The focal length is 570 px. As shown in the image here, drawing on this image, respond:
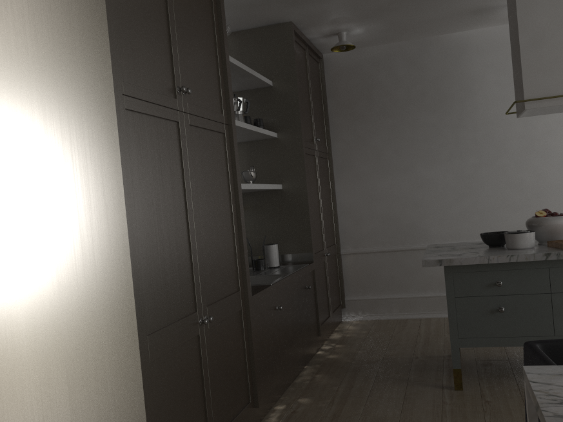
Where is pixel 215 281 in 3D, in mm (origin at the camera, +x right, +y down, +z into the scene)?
(-284, 306, 2471)

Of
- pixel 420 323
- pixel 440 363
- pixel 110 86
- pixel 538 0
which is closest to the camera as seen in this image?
pixel 110 86

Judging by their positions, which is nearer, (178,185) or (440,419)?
(178,185)

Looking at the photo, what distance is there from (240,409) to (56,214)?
1.29 m

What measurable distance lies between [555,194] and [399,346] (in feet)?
6.01

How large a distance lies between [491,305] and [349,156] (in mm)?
2326

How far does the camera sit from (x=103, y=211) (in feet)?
5.93

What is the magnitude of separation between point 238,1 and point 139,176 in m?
2.05

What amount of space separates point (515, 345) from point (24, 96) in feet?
8.40

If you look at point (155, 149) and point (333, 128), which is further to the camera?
point (333, 128)

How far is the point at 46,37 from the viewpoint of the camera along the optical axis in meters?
1.84

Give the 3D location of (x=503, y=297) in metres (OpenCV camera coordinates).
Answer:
(1.16, 0.45, 2.97)

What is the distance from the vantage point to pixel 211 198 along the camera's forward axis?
251 cm

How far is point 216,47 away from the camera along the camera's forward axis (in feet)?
8.87

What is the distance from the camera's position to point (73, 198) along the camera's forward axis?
1.84m

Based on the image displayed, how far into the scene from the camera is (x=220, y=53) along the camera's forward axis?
2740 millimetres

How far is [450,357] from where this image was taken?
3653 mm

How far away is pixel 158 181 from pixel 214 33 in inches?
38.7

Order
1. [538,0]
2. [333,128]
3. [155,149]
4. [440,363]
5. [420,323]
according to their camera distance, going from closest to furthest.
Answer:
[155,149] < [538,0] < [440,363] < [420,323] < [333,128]

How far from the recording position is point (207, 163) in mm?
2494

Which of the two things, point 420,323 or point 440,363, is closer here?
point 440,363

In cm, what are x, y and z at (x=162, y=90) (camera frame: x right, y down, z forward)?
(-45, -45, 216)

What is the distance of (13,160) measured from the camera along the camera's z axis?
190 cm
